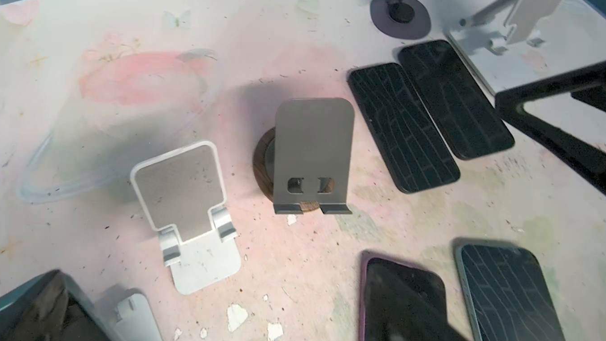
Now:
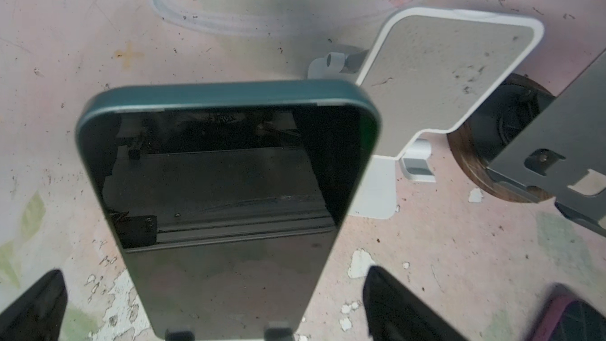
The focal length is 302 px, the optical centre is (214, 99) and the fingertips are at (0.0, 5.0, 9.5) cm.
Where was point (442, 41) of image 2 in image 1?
[167, 170]
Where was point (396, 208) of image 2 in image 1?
[244, 258]
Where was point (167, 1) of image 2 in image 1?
[32, 188]
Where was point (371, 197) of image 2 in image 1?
[221, 262]
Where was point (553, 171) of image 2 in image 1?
[305, 188]
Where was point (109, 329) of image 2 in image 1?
out of view
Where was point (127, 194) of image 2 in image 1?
out of view
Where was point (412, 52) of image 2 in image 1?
[158, 182]
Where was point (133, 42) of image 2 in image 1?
[12, 234]
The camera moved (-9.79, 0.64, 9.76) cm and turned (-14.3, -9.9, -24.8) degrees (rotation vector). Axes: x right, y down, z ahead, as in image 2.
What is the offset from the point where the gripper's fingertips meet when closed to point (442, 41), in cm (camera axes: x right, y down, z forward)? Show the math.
In image 1: (167, 170)
Lens distortion: small
Without the rotation = (167, 170) rotated by (14.3, 9.9, 24.8) degrees = (210, 81)
Parallax in x = 210 - 442 = -232 px
Pixels from centre = 210 - 214 = -4 px
Depth = (focal length * move right - pixels from centre * move ahead) / parallax = (302 * (-9.79) - (-4) * 9.76) / (-232) = (-2956.58 - (-39.04)) / (-232) = -2917.54 / (-232) = 12.6 cm
Right of the camera = (x - centre x) * depth / focal length = (442 - 214) * 12.6 / 302 = 9.5 cm
Down from the camera = (y - centre y) * depth / focal length = (41 - 99) * 12.6 / 302 = -2.4 cm
Offset = (right, down, depth) - fingertips = (9.5, -2.4, 12.6) - (0.0, 5.0, 9.5) = (9.5, -7.4, 3.1) cm
Would closing now pinch that exact spot? no
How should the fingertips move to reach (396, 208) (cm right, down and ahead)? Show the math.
In image 1: (244, 258)
Lens distortion: small
Without the rotation = (244, 258) rotated by (14.3, 9.9, 24.8) degrees = (242, 183)
Parallax in x = 242 - 396 = -154 px
Pixels from centre = 242 - 214 = 28 px
Depth = (focal length * move right - pixels from centre * move ahead) / parallax = (302 * (-9.79) - 28 * 9.76) / (-154) = (-2956.58 - 273.28) / (-154) = -3229.86 / (-154) = 21.0 cm
Right of the camera ≈ 12.7 cm
Down from the camera ≈ 7.1 cm
Offset = (right, down, depth) - fingertips = (12.7, 7.1, 21.0) - (0.0, 5.0, 9.5) = (12.7, 2.1, 11.5) cm
Would closing now pinch that exact spot? no
